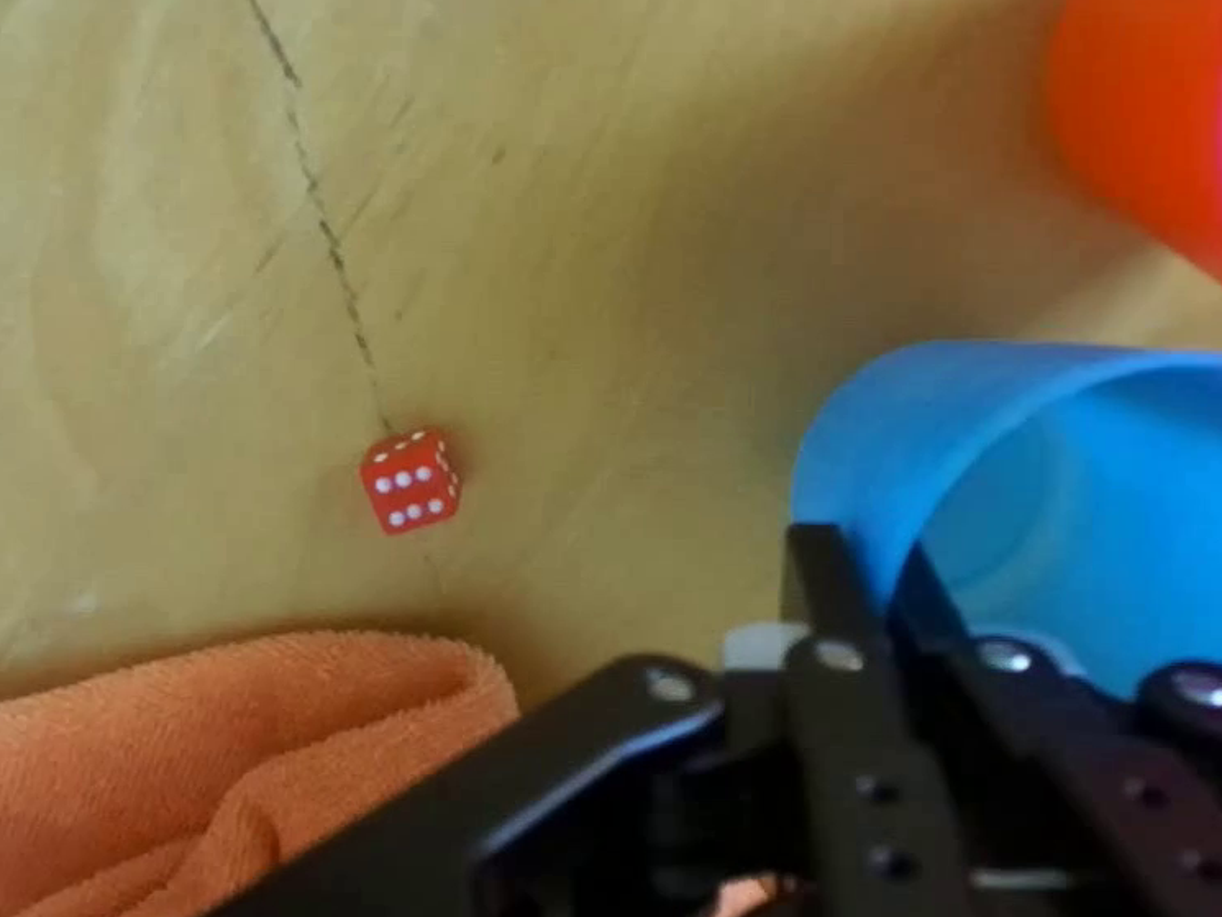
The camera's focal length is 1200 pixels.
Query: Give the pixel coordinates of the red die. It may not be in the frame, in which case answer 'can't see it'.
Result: x=412, y=483
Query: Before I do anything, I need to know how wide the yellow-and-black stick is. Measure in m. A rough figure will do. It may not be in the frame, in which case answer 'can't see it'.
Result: can't see it
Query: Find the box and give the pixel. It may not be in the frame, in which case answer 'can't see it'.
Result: can't see it
